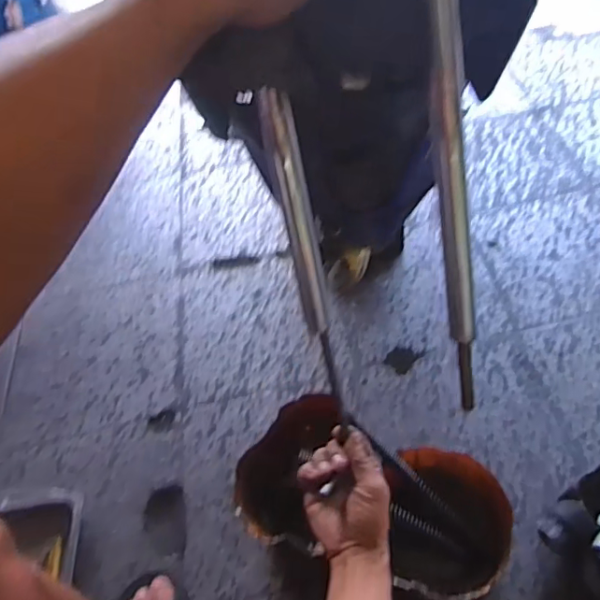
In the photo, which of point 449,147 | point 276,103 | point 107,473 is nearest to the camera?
point 449,147

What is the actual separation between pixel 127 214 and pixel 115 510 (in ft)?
2.033

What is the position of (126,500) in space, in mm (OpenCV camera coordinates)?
(-254, 299, 883)

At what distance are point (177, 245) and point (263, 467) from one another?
0.564 meters

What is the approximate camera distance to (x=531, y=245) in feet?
3.300

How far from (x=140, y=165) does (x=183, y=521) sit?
2.728 ft

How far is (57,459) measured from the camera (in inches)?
36.72

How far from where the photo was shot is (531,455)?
80.0 cm

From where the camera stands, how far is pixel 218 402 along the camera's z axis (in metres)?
0.944

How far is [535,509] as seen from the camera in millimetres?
758

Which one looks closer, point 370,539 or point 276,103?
point 276,103

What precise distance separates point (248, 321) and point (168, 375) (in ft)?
0.535

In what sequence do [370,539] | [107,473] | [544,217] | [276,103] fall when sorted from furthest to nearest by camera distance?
[544,217] → [107,473] → [370,539] → [276,103]

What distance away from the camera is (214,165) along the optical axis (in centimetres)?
126.9

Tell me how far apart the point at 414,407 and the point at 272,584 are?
0.322 meters

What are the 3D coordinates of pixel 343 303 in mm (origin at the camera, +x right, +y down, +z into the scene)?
(88, 2, 1002)

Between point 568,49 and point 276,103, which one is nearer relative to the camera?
point 276,103

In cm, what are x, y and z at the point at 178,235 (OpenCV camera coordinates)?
(-25.0, -14.3, 116.9)

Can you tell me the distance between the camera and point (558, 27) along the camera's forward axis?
4.529 feet

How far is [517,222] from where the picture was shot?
104.2 cm

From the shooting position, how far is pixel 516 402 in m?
0.848

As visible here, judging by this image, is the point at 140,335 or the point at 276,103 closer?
the point at 276,103

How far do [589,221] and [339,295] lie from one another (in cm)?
55.4
